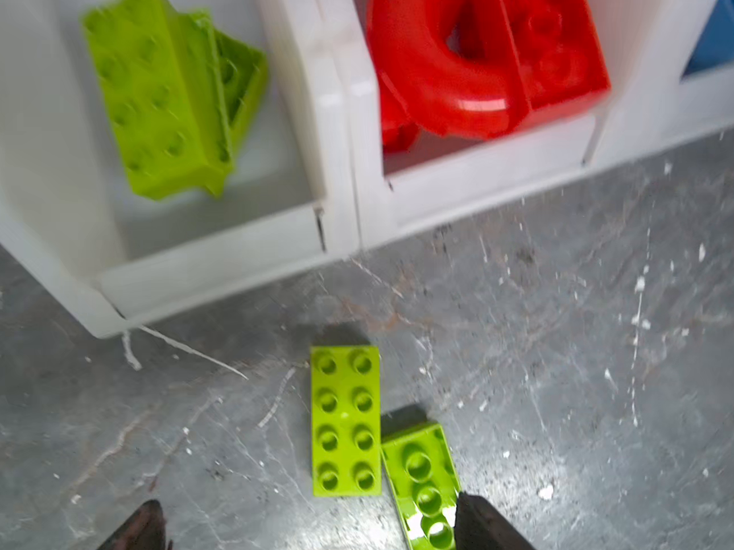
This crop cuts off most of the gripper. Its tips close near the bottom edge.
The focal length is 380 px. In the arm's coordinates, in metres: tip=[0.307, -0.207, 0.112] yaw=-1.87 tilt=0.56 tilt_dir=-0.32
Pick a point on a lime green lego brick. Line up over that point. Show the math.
Lime green lego brick: pixel (342, 367)
Spot straight below the gripper: (308, 435)
Error right in the picture: about 0.016 m
Error up in the picture: about 0.033 m
Picture right, in the arm's axes = (cos(yaw), sin(yaw)) = (cos(-1.87), sin(-1.87)) = (-0.295, -0.956)
Picture up, in the arm's axes = (-sin(yaw), cos(yaw)) = (0.956, -0.295)
Move = error right * picture right + error up * picture up = 0.016 * (-0.295, -0.956) + 0.033 * (0.956, -0.295) = (0.027, -0.025) m
Goal = tip + move = (0.307, -0.207) + (0.027, -0.025) = (0.334, -0.232) m
Length of the move = sqrt(0.027^2 + (-0.025)^2) = 0.037 m
Lined up before the move (within 0.02 m)? 0.037 >= 0.02, so no
